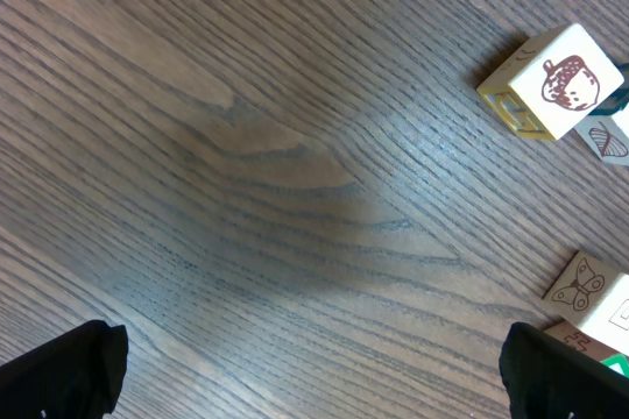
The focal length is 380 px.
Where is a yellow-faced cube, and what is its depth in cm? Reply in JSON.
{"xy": [558, 76], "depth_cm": 13.8}
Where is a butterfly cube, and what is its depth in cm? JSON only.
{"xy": [615, 307], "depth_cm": 15.9}
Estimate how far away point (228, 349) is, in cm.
20.2
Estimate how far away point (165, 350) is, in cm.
20.3
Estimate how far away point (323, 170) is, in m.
0.18
